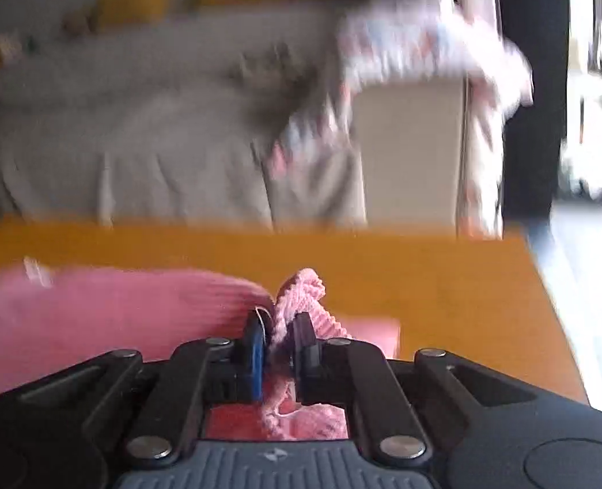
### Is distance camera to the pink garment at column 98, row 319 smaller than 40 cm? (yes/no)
Yes.

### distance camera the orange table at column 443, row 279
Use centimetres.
About 31.0 cm.

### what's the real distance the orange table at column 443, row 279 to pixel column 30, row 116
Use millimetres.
About 1866 mm.

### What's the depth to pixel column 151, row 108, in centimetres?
About 116.8 cm.

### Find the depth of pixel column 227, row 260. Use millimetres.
About 356 mm.

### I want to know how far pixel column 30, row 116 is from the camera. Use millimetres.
About 1541 mm.

